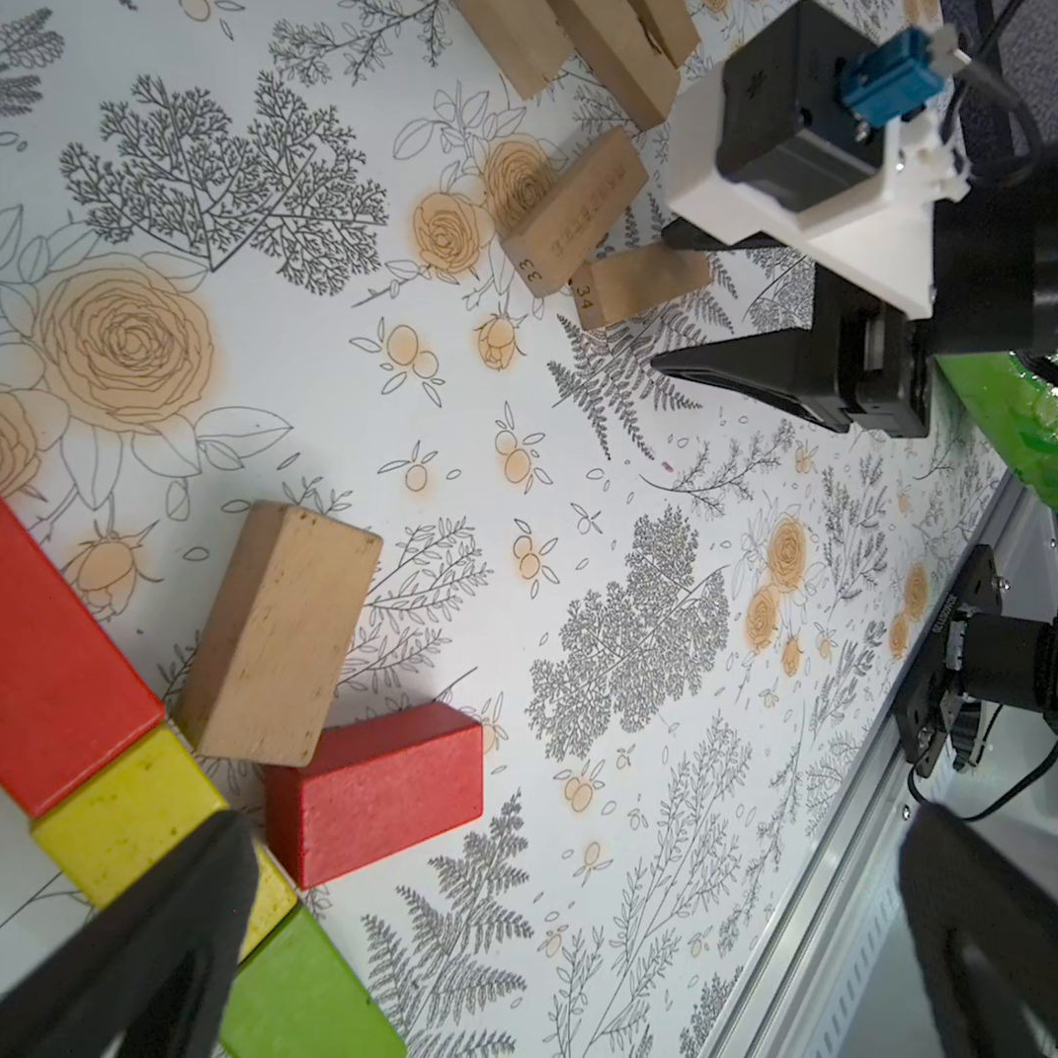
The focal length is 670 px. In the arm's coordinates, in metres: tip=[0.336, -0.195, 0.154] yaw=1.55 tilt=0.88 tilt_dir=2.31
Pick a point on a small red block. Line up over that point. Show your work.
Small red block: at (374, 792)
Going straight down, the gripper lands at: (302, 699)
Offset right in the image ≈ 0.022 m
Offset up in the image ≈ -0.028 m
Image right, in the arm's axes = (cos(yaw), sin(yaw)) = (cos(1.55), sin(1.55)) = (0.021, 1.000)
Image up, in the arm's axes = (-sin(yaw), cos(yaw)) = (-1.000, 0.021)
Move = offset right × image right + offset up × image up = 0.022 × (0.021, 1.000) + (-0.028) × (-1.000, 0.021) = (0.028, 0.021) m
Goal = tip + move = (0.336, -0.195) + (0.028, 0.021) = (0.364, -0.174) m
Distance to move = √(0.028² + 0.021²) = 0.035 m
Already lined up (within 0.02 m)? 0.035 ≥ 0.02, so no
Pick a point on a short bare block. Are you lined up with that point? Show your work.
Short bare block: at (276, 639)
Going straight down, the gripper lands at: (302, 699)
Offset right in the image ≈ -0.007 m
Offset up in the image ≈ 0.016 m
Image right, in the arm's axes = (cos(yaw), sin(yaw)) = (cos(1.55), sin(1.55)) = (0.021, 1.000)
Image up, in the arm's axes = (-sin(yaw), cos(yaw)) = (-1.000, 0.021)
Move = offset right × image right + offset up × image up = -0.007 × (0.021, 1.000) + 0.016 × (-1.000, 0.021) = (-0.016, -0.007) m
Goal = tip + move = (0.336, -0.195) + (-0.016, -0.007) = (0.320, -0.202) m
Distance to move = √((-0.016)² + (-0.007)²) = 0.017 m
Lined up (within 0.02 m)? 0.017 < 0.02, so yes
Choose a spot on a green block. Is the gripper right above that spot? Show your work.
Green block: at (310, 1001)
Going straight down, the gripper lands at: (302, 699)
Offset right in the image ≈ 0.006 m
Offset up in the image ≈ -0.074 m
Image right, in the arm's axes = (cos(yaw), sin(yaw)) = (cos(1.55), sin(1.55)) = (0.021, 1.000)
Image up, in the arm's axes = (-sin(yaw), cos(yaw)) = (-1.000, 0.021)
Move = offset right × image right + offset up × image up = 0.006 × (0.021, 1.000) + (-0.074) × (-1.000, 0.021) = (0.074, 0.004) m
Goal = tip + move = (0.336, -0.195) + (0.074, 0.004) = (0.410, -0.191) m
Distance to move = √(0.074² + 0.004²) = 0.074 m
Lined up (within 0.02 m)? 0.074 ≥ 0.02, so no
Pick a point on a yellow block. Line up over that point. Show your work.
Yellow block: at (122, 822)
Going straight down, the gripper lands at: (302, 699)
Offset right in the image ≈ -0.039 m
Offset up in the image ≈ -0.019 m
Image right, in the arm's axes = (cos(yaw), sin(yaw)) = (cos(1.55), sin(1.55)) = (0.021, 1.000)
Image up, in the arm's axes = (-sin(yaw), cos(yaw)) = (-1.000, 0.021)
Move = offset right × image right + offset up × image up = -0.039 × (0.021, 1.000) + (-0.019) × (-1.000, 0.021) = (0.018, -0.039) m
Goal = tip + move = (0.336, -0.195) + (0.018, -0.039) = (0.354, -0.234) m
Distance to move = √(0.018² + (-0.039)²) = 0.043 m
Already lined up (within 0.02 m)? 0.043 ≥ 0.02, so no
